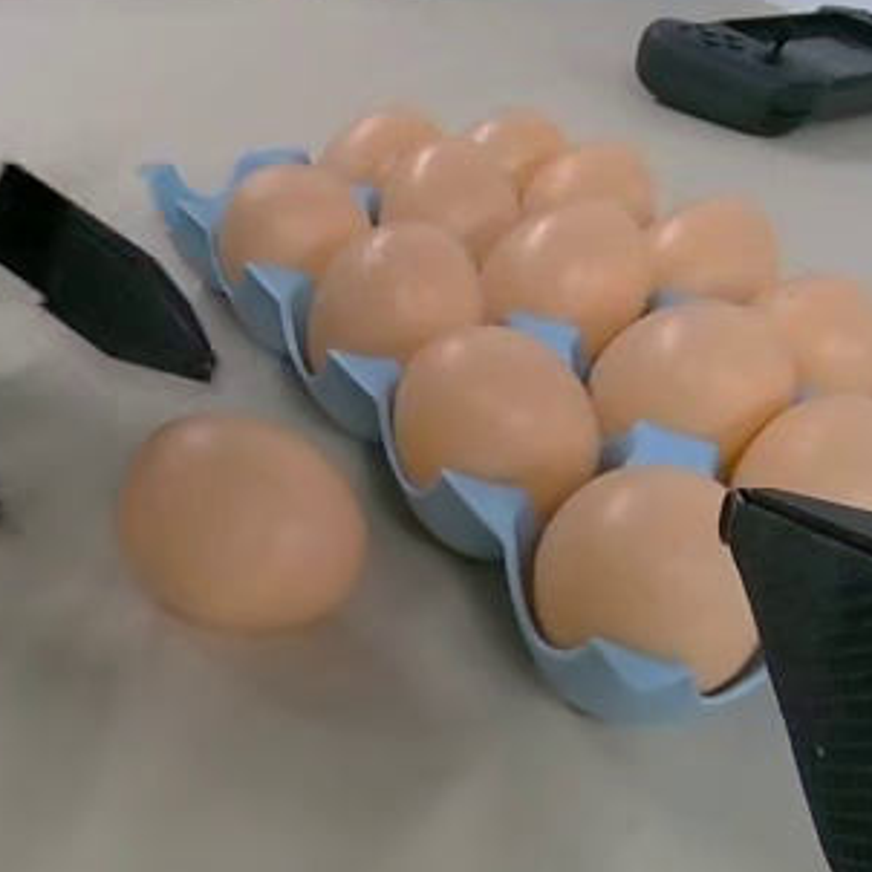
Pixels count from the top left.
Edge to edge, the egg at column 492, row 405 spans 4.2 cm.
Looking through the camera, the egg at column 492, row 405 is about 22.8 cm away.
